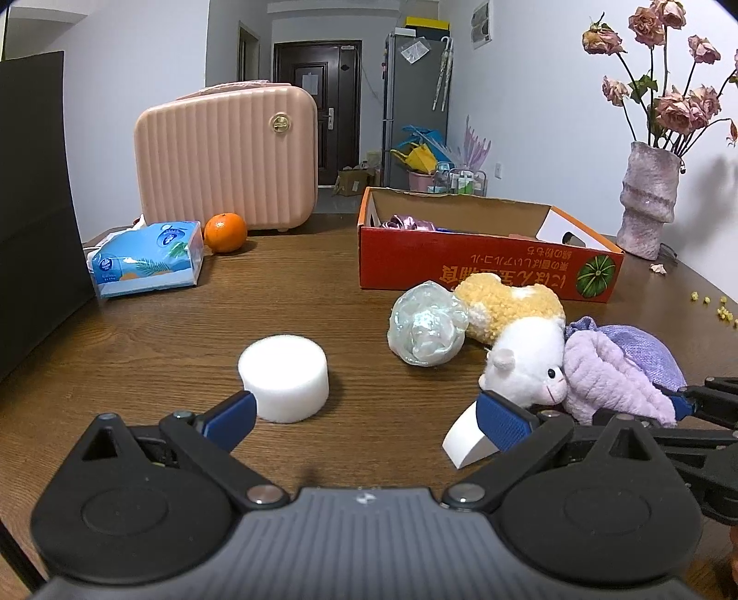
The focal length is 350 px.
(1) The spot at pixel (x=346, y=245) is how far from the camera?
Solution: I'd say 20 in.
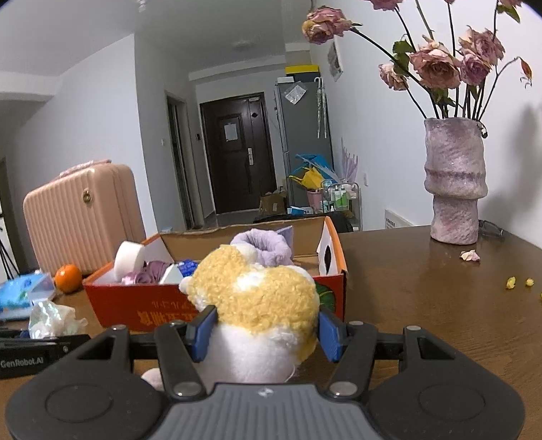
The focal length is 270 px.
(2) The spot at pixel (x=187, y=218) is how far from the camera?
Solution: I'd say 149 in.
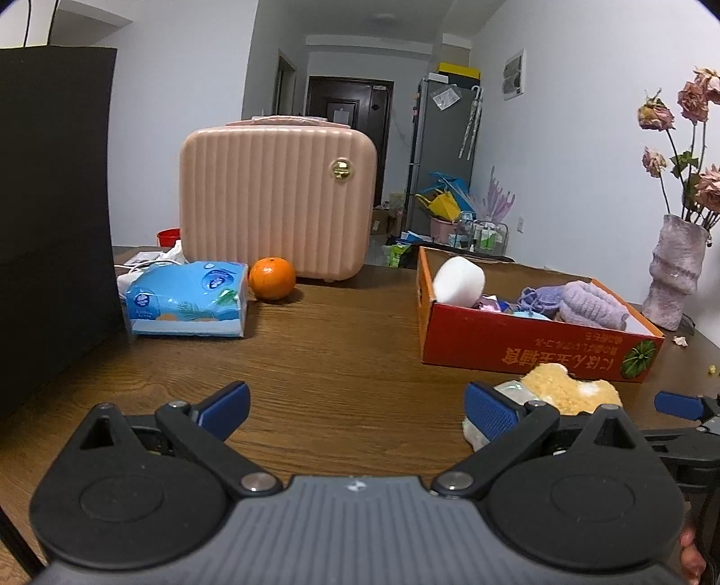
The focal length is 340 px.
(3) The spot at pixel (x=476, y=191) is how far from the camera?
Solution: I'd say 106 in.
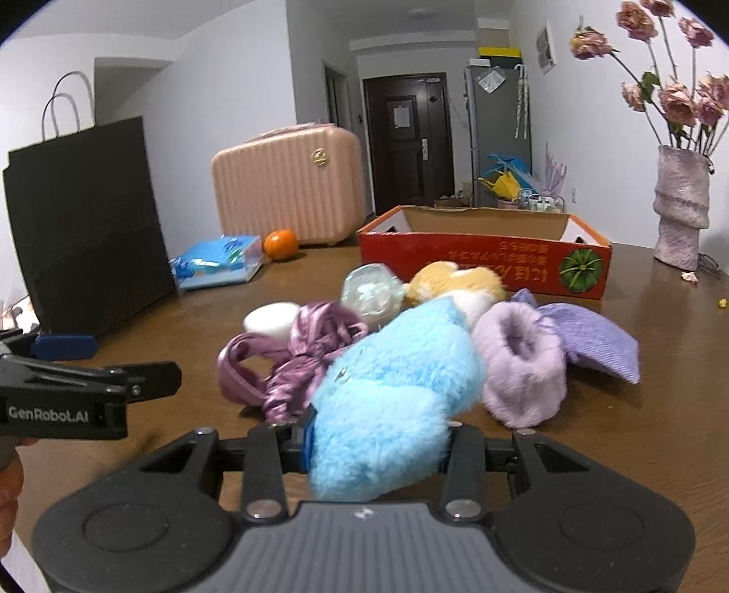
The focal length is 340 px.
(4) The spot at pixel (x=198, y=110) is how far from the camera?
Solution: I'd say 99 in.
